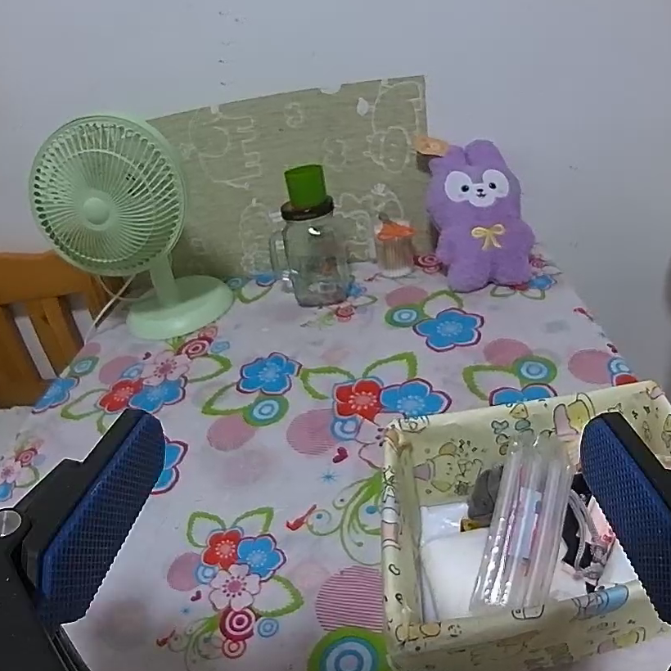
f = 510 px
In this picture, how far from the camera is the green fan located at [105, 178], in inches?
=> 20.6 inches
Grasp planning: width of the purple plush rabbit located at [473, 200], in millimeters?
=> 120 millimeters
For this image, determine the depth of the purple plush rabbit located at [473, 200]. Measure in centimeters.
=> 66.7 centimeters
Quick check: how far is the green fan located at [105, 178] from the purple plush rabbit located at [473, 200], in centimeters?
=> 47.0 centimeters
